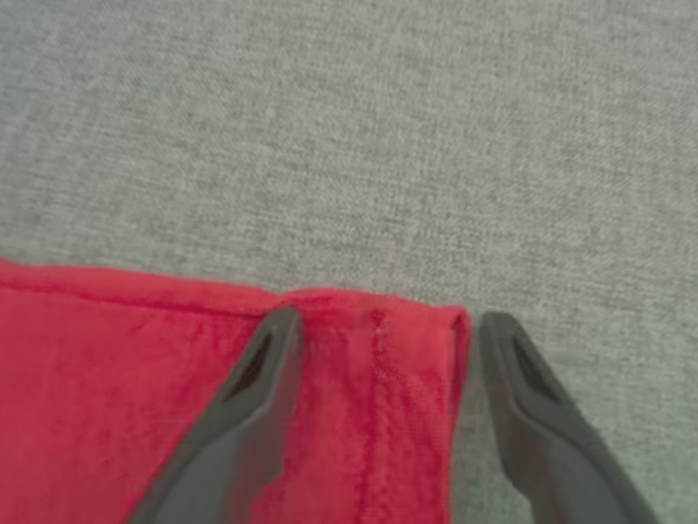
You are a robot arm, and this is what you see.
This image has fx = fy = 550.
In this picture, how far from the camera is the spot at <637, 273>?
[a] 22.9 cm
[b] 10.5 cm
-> b
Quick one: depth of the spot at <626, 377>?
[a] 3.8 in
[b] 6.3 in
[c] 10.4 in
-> a
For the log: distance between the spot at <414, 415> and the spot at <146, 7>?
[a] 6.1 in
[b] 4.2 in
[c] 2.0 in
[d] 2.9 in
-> b
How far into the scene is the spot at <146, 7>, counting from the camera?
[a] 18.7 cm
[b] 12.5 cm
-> b
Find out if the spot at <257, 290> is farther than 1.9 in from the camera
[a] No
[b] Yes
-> b
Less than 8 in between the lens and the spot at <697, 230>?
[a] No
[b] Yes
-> b
